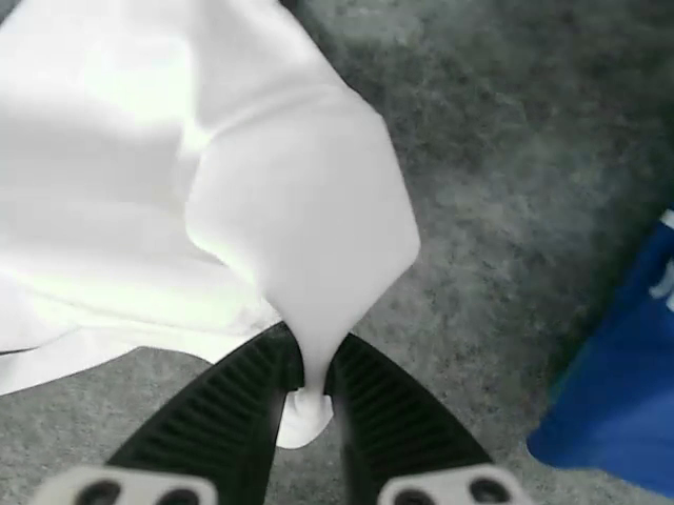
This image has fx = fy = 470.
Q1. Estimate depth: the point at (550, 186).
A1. 17.2 cm.

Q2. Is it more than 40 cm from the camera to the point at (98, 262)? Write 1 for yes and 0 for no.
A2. 0

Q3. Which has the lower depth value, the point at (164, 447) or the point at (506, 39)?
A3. The point at (164, 447), it seems.

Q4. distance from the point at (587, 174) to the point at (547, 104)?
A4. About 3.0 cm, straight-line.

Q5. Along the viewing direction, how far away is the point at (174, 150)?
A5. About 15.2 cm from the camera.

